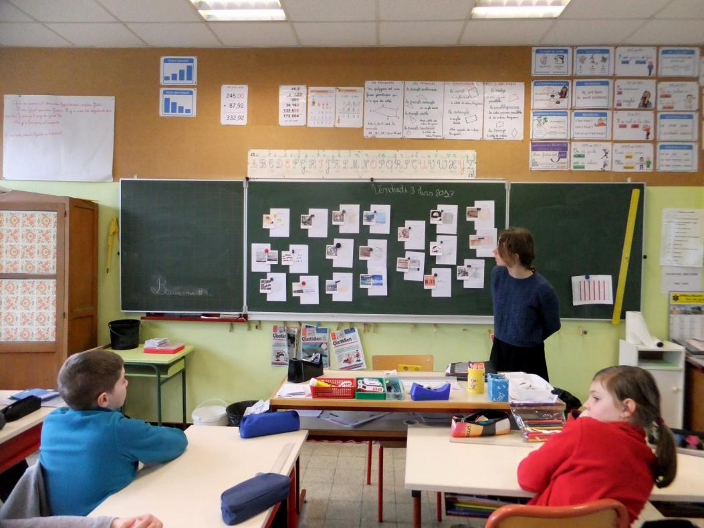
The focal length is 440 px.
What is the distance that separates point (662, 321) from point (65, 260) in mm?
4573

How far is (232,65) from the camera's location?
3.55m

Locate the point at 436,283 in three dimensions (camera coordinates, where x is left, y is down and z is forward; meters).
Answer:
(-0.67, 0.16, 3.48)

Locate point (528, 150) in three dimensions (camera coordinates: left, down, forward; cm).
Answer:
(-139, -90, 346)

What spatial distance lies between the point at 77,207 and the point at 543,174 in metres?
3.59

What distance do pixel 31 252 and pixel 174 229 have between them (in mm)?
992

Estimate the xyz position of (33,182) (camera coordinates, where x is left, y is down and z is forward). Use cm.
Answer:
(265, -67, 364)

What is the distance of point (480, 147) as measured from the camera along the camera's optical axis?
11.4 feet

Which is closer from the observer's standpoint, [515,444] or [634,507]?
[634,507]

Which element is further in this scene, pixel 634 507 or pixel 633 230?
pixel 633 230

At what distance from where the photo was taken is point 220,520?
4.15 feet

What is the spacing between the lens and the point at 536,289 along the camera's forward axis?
7.92ft

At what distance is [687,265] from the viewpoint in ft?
11.2

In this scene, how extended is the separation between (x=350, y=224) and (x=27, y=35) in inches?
115

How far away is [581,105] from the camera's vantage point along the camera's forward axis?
11.3 ft

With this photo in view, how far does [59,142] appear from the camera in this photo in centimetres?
363

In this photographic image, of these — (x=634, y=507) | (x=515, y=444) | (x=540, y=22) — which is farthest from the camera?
(x=540, y=22)

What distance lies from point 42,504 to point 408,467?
1181 millimetres

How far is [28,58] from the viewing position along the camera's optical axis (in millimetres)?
3615

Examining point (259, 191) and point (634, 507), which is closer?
point (634, 507)

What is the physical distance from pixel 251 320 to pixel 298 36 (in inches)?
88.6

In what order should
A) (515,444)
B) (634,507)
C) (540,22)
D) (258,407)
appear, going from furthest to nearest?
(540,22)
(258,407)
(515,444)
(634,507)

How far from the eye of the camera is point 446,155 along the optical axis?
11.4ft
